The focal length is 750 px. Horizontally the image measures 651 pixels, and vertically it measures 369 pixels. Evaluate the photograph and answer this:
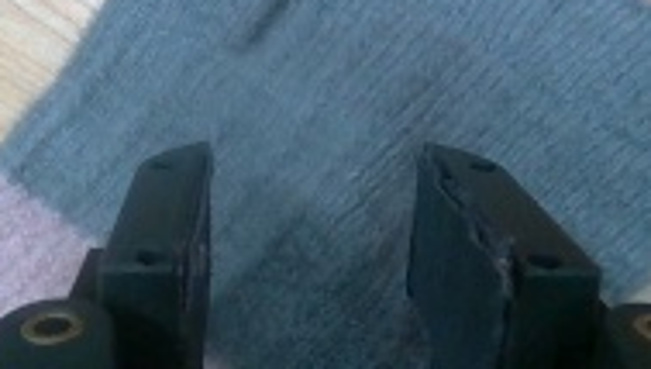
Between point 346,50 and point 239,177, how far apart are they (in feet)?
0.099

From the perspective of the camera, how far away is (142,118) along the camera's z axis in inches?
4.95

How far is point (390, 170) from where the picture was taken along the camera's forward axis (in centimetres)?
11.6

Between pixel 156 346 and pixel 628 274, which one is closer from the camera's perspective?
pixel 156 346

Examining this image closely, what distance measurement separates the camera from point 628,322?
72 mm

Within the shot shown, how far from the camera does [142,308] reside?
0.071m

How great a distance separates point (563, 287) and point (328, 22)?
0.075 meters

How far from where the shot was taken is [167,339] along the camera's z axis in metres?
0.071

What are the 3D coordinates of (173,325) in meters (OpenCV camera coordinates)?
(-0.015, 0.014, 0.071)

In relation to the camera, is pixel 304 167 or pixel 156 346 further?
pixel 304 167

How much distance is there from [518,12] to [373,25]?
0.028m

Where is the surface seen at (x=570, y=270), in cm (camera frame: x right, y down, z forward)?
(2.3, 0.8, 7.3)

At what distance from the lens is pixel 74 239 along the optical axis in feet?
0.373

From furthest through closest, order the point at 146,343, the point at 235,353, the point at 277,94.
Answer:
the point at 277,94
the point at 235,353
the point at 146,343

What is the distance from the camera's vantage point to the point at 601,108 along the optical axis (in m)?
0.120

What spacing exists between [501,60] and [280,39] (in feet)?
0.123

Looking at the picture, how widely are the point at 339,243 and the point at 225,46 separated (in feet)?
0.146

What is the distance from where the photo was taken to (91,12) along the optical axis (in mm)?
151

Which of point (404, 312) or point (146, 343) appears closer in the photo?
point (146, 343)

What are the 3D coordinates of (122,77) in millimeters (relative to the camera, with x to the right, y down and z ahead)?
(-36, -19, 131)

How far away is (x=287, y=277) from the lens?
0.107 metres

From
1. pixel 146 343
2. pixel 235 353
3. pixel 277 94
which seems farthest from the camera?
pixel 277 94

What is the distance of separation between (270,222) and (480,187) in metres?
0.035
